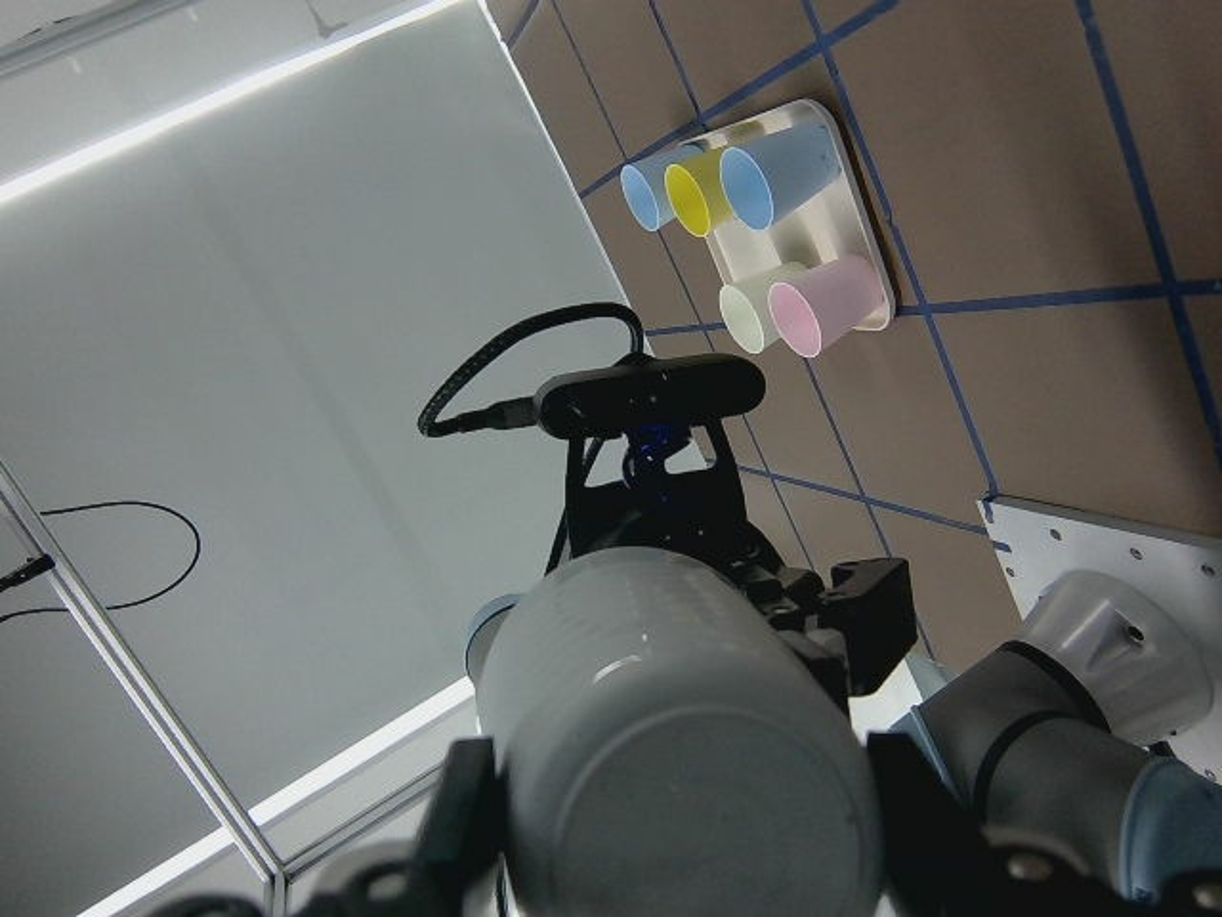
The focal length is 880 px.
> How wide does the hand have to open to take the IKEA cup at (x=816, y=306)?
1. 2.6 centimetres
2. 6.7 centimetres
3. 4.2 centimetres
2
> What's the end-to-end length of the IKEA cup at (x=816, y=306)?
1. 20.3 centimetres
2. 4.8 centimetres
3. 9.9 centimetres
3
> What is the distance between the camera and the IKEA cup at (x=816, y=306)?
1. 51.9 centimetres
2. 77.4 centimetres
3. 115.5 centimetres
2
